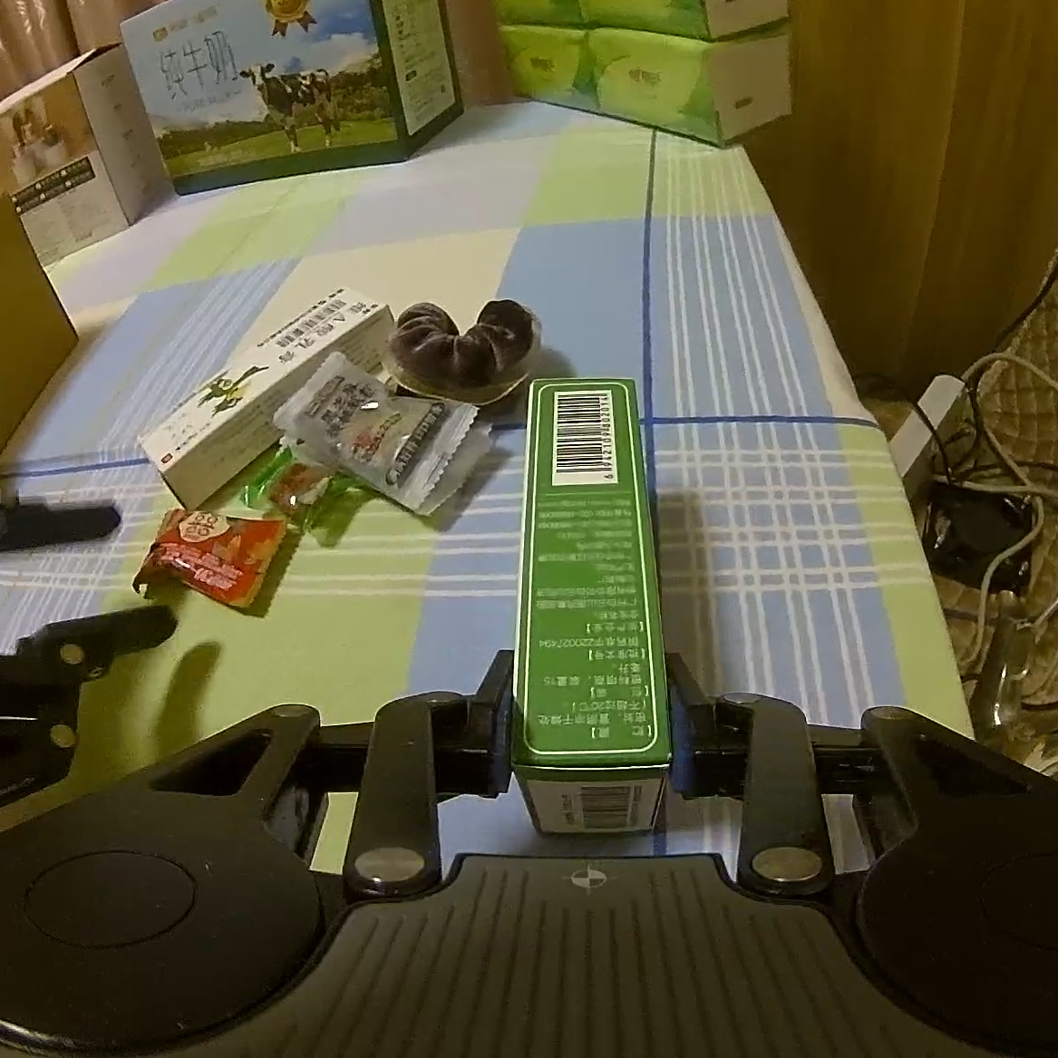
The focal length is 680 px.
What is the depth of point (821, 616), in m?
0.20
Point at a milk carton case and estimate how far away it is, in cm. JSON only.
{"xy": [315, 57], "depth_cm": 41.6}
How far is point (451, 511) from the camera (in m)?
0.24
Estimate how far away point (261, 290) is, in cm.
37.4
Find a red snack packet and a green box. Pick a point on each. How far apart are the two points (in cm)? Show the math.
Red snack packet: at (218, 557), depth ≈ 22.3 cm
Green box: at (591, 708), depth ≈ 11.6 cm
Difference in the image plane ≈ 13.7 cm
Depth difference = 22.3 - 11.6 = 10.7 cm
Straight-line distance = sqrt(difference in the image plane^2 + depth difference^2) = sqrt(13.7^2 + 10.7^2) = 17.4 cm
